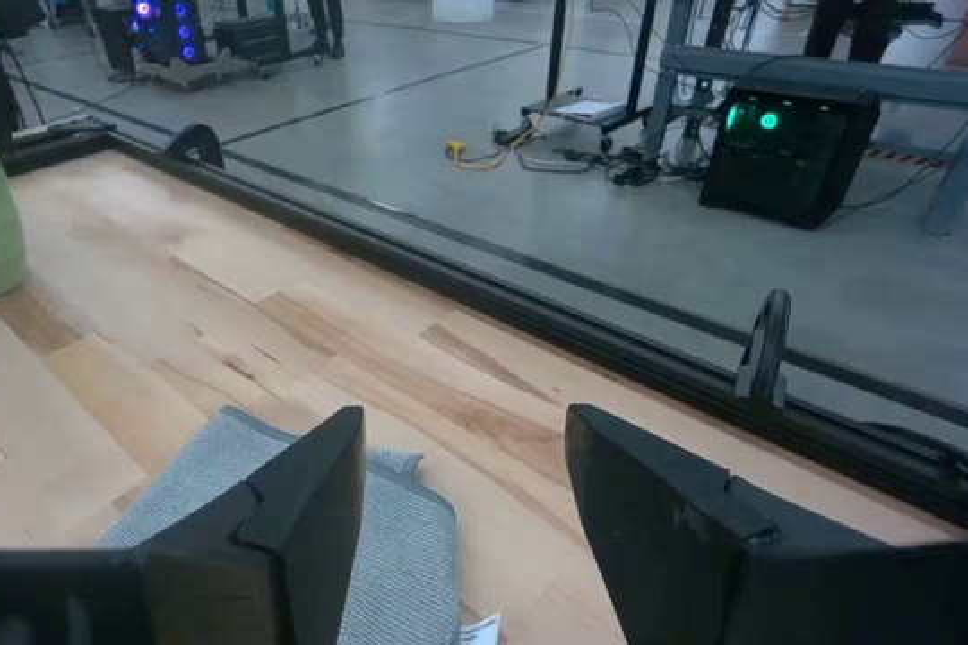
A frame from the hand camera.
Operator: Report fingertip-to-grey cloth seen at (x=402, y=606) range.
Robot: About 5.8 in.
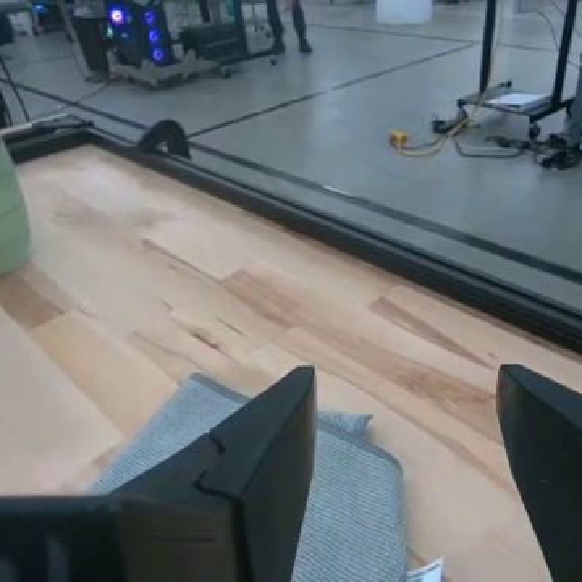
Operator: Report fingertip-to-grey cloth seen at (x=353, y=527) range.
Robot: About 6.0 in.
